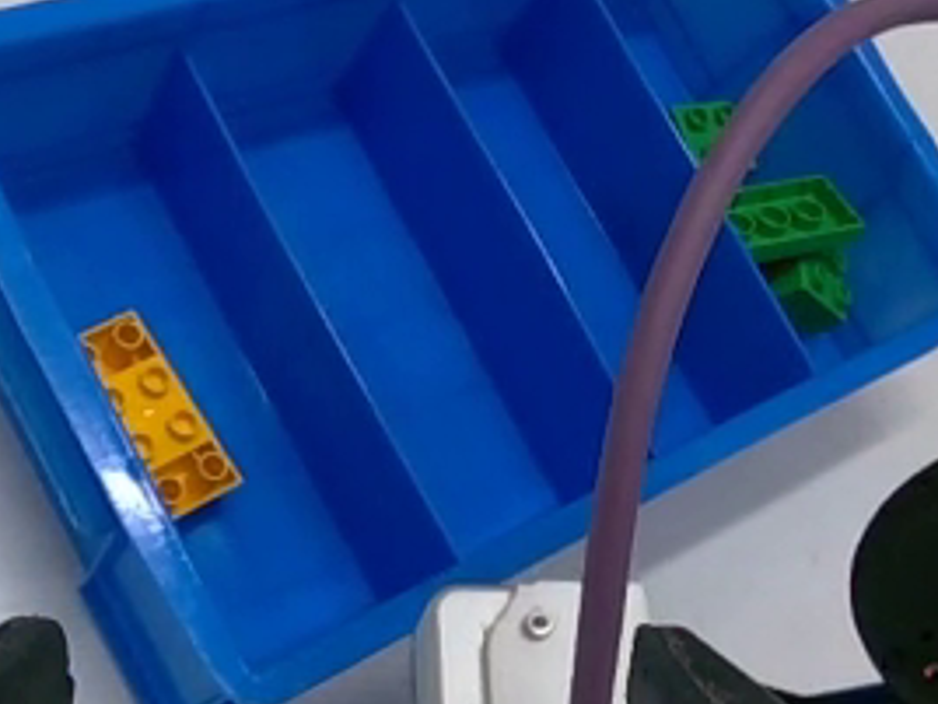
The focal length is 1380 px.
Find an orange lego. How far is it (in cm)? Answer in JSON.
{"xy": [173, 436], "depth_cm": 41.6}
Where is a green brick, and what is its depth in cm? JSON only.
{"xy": [785, 222], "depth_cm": 52.3}
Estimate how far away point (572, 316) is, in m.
0.448
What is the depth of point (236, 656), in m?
0.340
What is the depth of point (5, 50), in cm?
37.0
